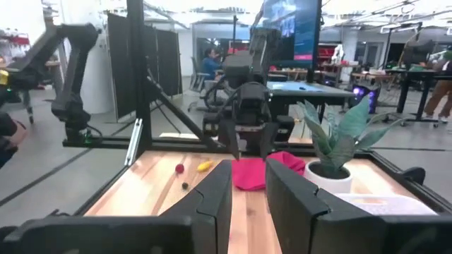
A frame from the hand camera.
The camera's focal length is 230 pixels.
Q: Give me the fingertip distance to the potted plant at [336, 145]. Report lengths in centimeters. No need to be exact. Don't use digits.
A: thirty-nine centimetres
